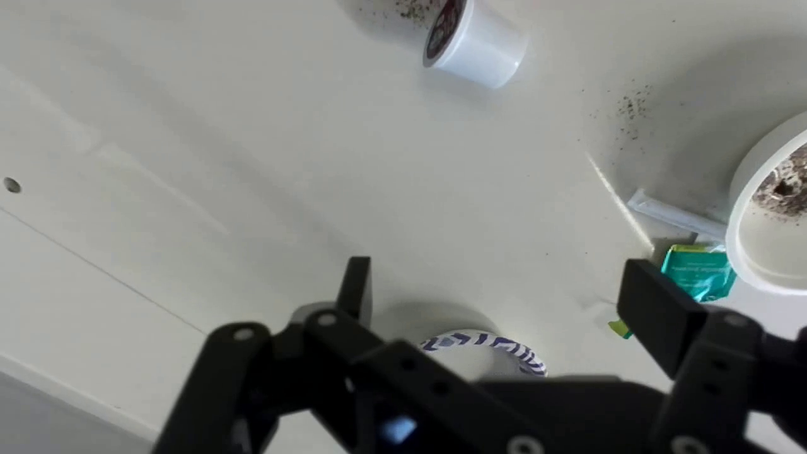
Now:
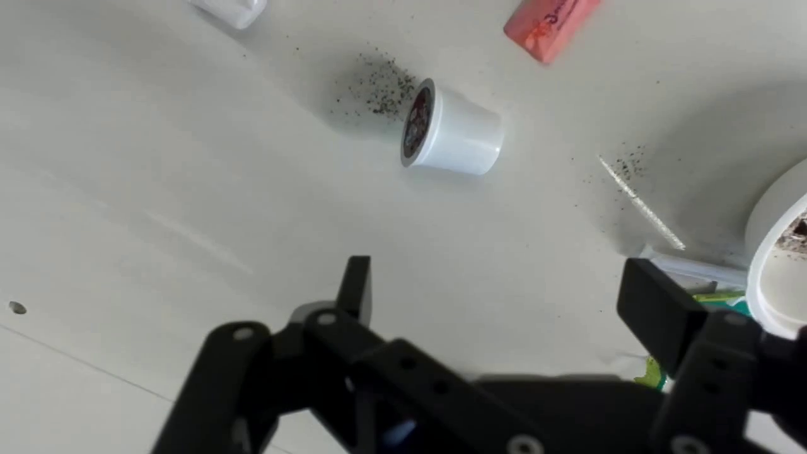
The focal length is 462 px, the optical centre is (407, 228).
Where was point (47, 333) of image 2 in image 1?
[39, 218]
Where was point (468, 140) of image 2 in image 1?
[491, 47]
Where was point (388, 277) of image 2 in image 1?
[389, 195]
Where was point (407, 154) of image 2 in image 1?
[430, 55]
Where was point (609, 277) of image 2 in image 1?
[599, 218]
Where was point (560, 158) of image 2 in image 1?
[572, 88]
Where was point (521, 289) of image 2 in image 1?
[514, 222]
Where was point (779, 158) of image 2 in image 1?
[772, 114]
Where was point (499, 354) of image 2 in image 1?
[484, 288]
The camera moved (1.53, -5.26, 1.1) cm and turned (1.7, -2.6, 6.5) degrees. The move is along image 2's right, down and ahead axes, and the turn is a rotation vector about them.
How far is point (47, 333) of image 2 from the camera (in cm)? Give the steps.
Same point in image 1: (39, 218)
Lens distortion: small
Without the rotation = (39, 218) rotated by (-1.7, 2.6, -6.5) degrees = (74, 271)
Shift in y = 271 - 333 = -62 px
Pixels from centre = 271 - 228 = 43 px
Depth = (focal length * move down - pixels from centre * move ahead) / shift = (462 * (-5.26) - 43 * 1.1) / (-62) = (-2430.12 - 47.3) / (-62) = -2477.42 / (-62) = 40.0 cm
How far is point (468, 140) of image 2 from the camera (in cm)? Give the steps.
Same point in image 1: (491, 47)
Lens distortion: small
Without the rotation = (491, 47) rotated by (-1.7, 2.6, -6.5) degrees = (491, 52)
Shift in y = 52 - 140 = -88 px
Pixels from centre = 52 - 228 = -176 px
Depth = (focal length * move down - pixels from centre * move ahead) / shift = (462 * (-5.26) - (-176) * 1.1) / (-88) = (-2430.12 - (-193.6)) / (-88) = -2236.52 / (-88) = 25.4 cm
